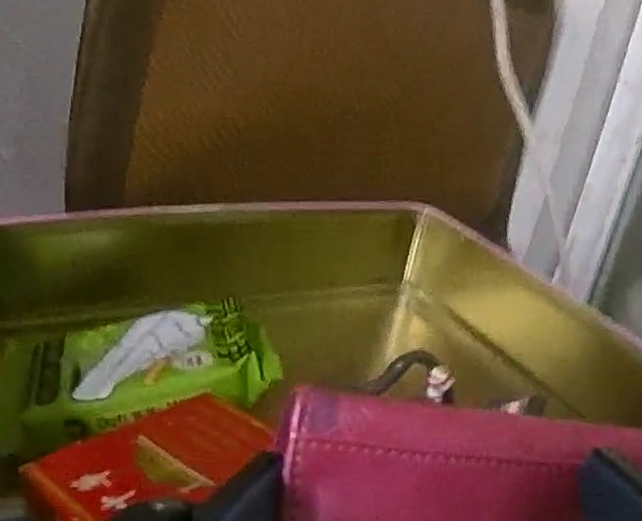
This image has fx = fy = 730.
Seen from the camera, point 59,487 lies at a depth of 20 cm.
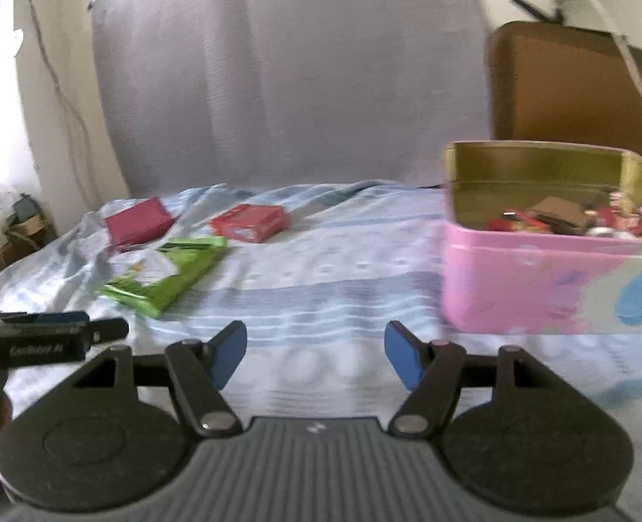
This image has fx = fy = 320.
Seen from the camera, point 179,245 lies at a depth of 34 cm.
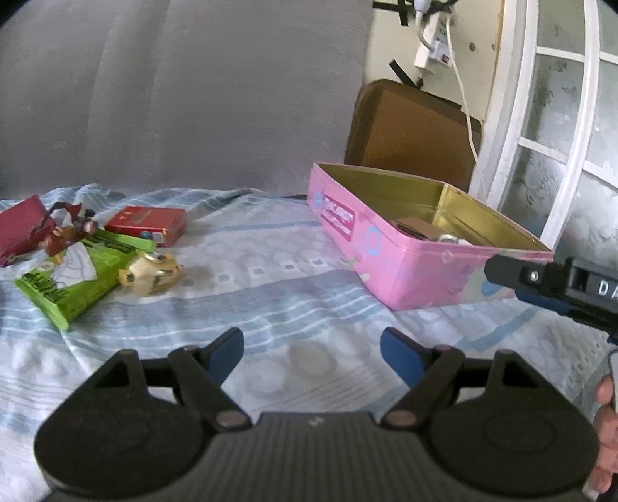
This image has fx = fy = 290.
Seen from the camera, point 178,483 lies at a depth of 4 cm.
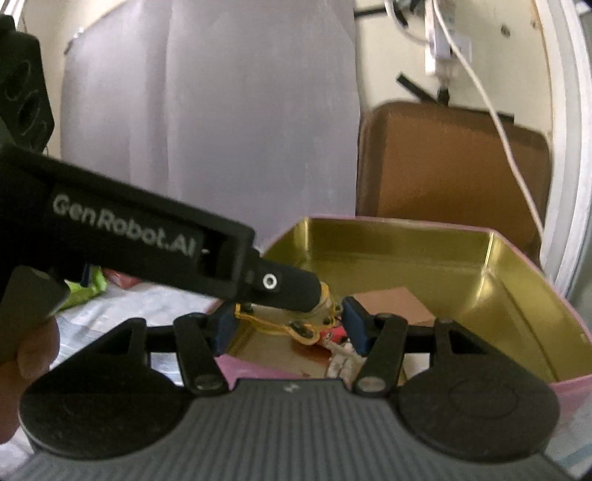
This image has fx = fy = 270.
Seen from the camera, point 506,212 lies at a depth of 35 cm.
